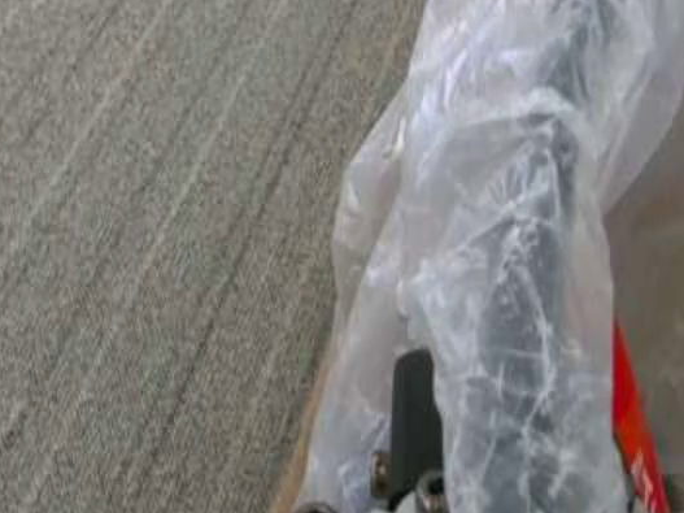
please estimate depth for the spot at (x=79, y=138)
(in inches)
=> It's about 25.0 in away.
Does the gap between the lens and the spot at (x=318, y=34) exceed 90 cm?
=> no
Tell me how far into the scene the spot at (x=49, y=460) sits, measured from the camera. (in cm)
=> It's roughly 49.7 cm from the lens.
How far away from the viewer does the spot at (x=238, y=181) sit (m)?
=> It's about 0.615 m away.
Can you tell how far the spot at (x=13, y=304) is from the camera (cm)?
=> That's 55.5 cm.
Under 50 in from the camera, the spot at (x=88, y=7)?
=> yes
